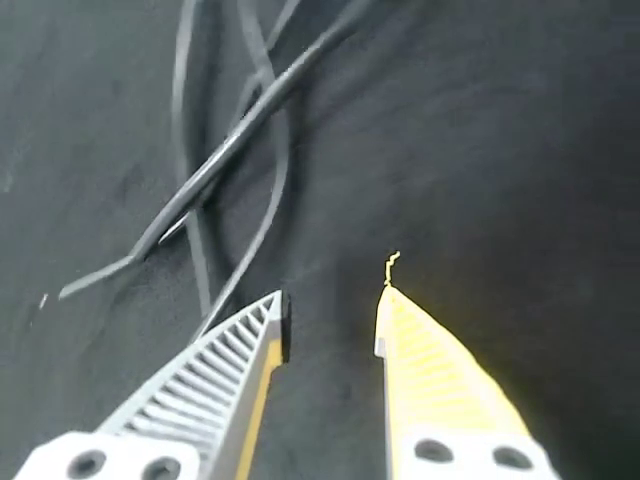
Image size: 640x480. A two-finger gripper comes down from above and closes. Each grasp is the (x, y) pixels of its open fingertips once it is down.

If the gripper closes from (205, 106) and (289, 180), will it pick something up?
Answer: Yes

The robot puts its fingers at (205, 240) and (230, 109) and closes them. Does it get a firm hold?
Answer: No

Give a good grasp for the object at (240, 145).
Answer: [[191, 144], [245, 204]]

